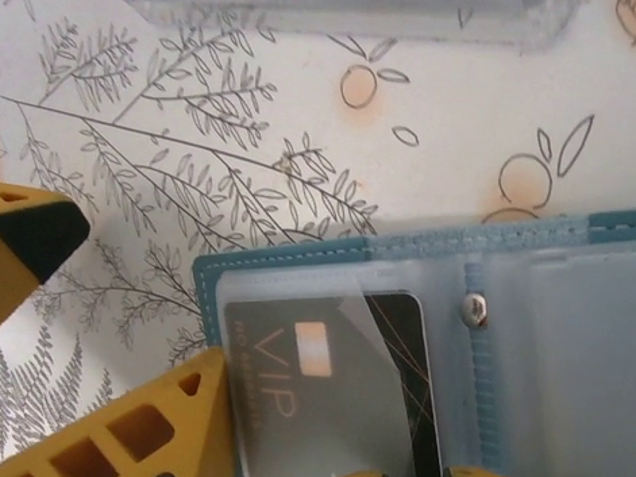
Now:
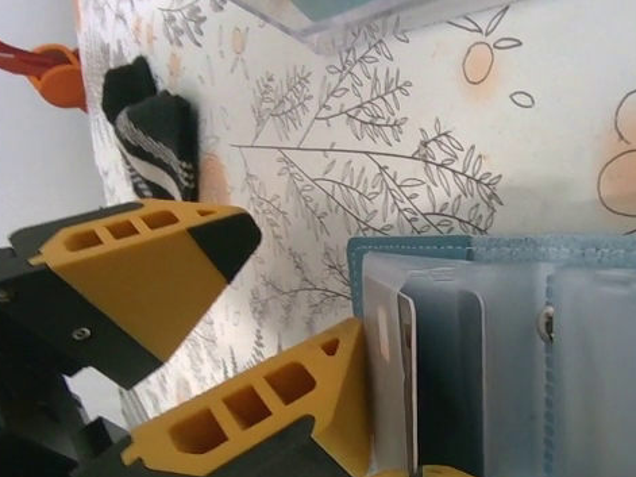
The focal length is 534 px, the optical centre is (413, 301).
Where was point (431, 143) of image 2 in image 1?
[297, 158]
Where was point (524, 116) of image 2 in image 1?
[407, 153]
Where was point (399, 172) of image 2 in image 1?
[254, 179]
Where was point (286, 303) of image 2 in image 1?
[90, 301]
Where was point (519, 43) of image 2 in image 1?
[406, 80]
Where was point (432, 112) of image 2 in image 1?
[300, 125]
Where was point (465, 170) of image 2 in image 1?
[336, 193]
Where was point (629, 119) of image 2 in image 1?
[513, 180]
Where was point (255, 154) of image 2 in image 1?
[45, 117]
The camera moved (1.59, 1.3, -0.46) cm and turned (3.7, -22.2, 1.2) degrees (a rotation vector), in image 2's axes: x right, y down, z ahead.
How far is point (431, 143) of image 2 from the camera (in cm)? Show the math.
In image 1: (297, 158)
Lens distortion: small
With the camera's turn undone = (297, 158) rotated by (-3.7, 22.2, -1.2) degrees = (504, 196)
Disparity in x = 504 - 431 = 73 px
Pixels from centre = 504 - 413 = 91 px
Depth = (focal length * move right - pixels from centre * move ahead) / disparity = (534 * 1.59 - 91 * (-0.46)) / 73 = (849.06 - (-41.86)) / 73 = 890.92 / 73 = 12.2 cm
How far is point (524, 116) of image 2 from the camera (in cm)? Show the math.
In image 1: (407, 153)
Lens distortion: small
With the camera's turn undone = (407, 153) rotated by (-3.7, 22.2, -1.2) degrees = (619, 178)
Disparity in x = 619 - 524 = 95 px
Pixels from centre = 619 - 413 = 206 px
Depth = (focal length * move right - pixels from centre * move ahead) / disparity = (534 * 1.59 - 206 * (-0.46)) / 95 = (849.06 - (-94.76)) / 95 = 943.82 / 95 = 9.9 cm
